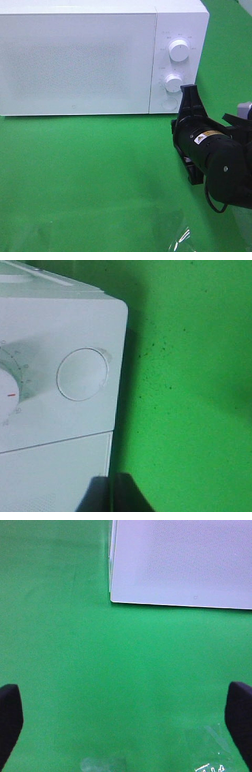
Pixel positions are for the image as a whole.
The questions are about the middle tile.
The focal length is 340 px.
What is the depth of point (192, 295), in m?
0.184
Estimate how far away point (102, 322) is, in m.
0.207
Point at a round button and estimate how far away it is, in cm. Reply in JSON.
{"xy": [81, 374], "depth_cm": 21.4}
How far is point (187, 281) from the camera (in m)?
0.186
